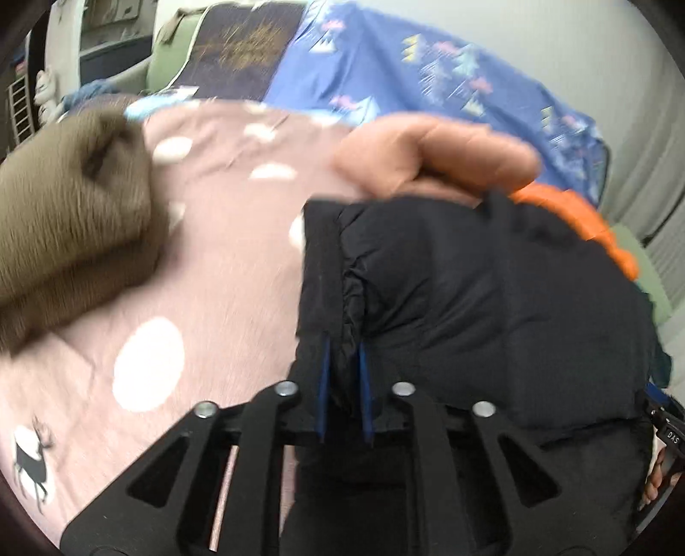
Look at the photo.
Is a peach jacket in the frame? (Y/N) Y
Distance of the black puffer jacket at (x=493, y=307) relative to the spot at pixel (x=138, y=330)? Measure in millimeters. 242
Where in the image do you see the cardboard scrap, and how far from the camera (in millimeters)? Can't see any cardboard scrap
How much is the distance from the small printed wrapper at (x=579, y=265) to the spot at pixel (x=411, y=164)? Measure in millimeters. No small printed wrapper in this image
